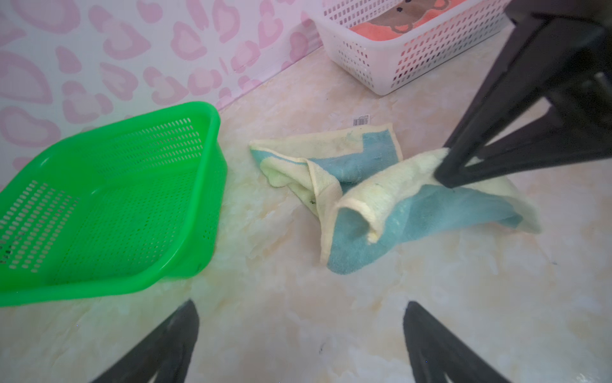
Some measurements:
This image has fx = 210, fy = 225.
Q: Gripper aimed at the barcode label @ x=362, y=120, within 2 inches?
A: nope
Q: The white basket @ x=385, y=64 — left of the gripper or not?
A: nope
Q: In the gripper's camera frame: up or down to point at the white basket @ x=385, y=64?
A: up
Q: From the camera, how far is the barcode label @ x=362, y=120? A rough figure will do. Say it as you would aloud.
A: fourteen inches
